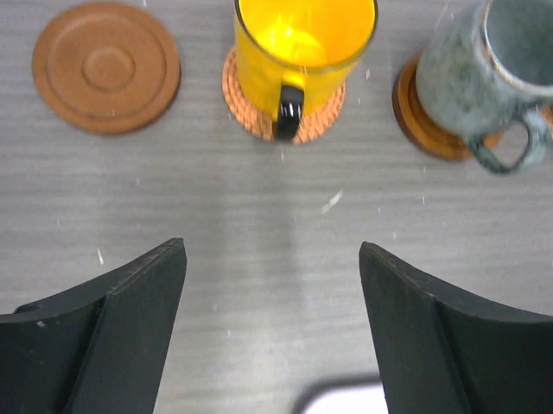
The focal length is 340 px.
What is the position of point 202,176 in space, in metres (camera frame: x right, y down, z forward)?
(-0.059, -0.025, 0.271)

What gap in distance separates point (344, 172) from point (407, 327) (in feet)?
0.667

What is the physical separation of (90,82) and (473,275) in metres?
0.356

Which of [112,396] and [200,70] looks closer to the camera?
[112,396]

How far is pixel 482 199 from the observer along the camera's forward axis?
304 millimetres

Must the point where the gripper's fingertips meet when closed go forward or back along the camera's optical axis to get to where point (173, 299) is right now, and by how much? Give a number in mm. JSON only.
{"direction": "back", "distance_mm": 18}

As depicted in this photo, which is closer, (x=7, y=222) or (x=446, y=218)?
(x=7, y=222)

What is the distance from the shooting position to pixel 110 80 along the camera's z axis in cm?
26.4

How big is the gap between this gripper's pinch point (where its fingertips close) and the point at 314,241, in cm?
13.2

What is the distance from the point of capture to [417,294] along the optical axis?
0.090 m

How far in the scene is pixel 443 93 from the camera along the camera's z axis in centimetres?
24.7

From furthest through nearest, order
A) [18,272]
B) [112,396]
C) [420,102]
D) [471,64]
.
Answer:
1. [420,102]
2. [18,272]
3. [471,64]
4. [112,396]

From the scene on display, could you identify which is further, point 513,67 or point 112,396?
point 513,67

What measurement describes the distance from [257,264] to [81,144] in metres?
0.166

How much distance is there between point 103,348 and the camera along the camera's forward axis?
0.255ft

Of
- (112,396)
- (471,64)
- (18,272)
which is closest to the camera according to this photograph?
(112,396)

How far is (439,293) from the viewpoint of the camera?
8.8 centimetres

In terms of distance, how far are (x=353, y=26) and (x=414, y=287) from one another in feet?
0.625

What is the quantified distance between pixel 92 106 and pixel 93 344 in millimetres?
236

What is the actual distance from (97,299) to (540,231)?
36.5 cm

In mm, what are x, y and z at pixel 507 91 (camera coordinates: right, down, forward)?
(148, -75, 214)

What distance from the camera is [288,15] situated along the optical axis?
0.853 feet

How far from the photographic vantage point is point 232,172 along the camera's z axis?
0.275 meters

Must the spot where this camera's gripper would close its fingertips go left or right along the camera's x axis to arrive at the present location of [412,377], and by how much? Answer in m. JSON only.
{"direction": "right", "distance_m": 0.040}

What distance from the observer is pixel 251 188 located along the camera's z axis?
0.275 meters

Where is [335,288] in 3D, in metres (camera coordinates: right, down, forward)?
(0.048, 0.065, 0.274)

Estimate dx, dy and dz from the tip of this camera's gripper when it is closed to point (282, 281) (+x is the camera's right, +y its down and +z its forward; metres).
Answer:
(0.006, 0.041, 0.119)
